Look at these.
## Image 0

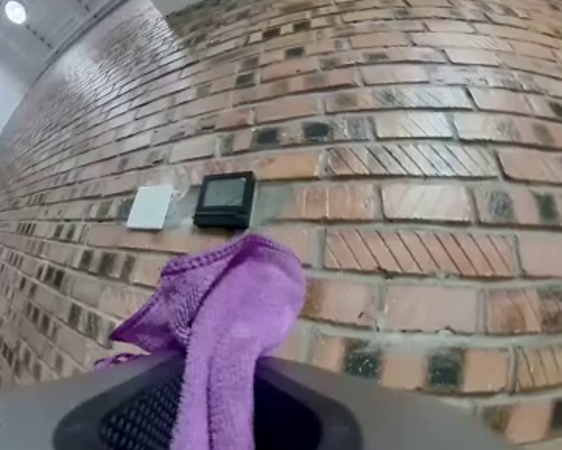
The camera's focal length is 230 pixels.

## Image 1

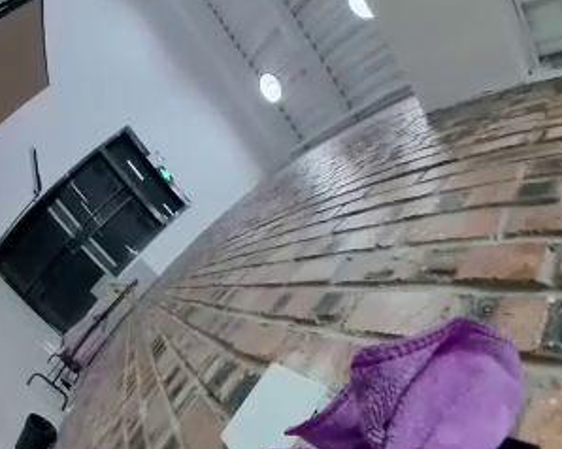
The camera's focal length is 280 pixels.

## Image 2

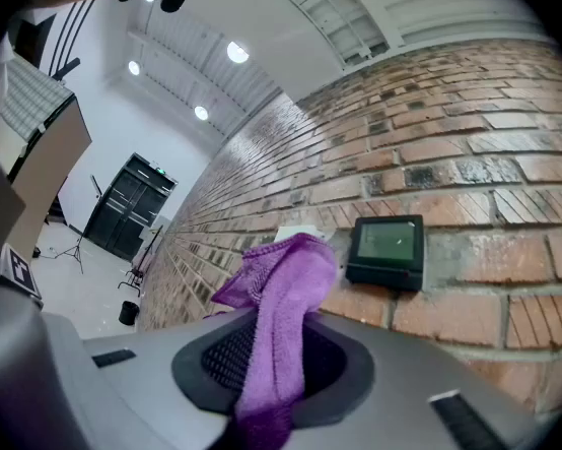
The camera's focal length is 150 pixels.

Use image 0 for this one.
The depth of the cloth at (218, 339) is 8.8 centimeters.
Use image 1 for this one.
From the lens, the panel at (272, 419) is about 20.5 centimeters away.
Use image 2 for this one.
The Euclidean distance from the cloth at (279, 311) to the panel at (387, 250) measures 14.9 centimeters.
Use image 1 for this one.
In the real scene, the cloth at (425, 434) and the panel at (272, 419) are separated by 17.2 centimeters, point to point.
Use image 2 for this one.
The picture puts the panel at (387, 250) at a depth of 15.9 centimeters.
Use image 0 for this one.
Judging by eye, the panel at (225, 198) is 34.1 centimeters from the camera.
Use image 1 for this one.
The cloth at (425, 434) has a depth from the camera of 6.7 centimeters.
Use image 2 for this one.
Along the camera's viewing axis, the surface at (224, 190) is 91.5 centimeters out.
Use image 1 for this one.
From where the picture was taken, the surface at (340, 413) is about 9.9 centimeters away.
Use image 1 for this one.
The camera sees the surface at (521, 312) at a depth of 12.6 centimeters.
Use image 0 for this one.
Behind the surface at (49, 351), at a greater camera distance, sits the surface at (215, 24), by 31.4 centimeters.
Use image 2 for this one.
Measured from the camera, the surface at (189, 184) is 466.5 centimeters away.
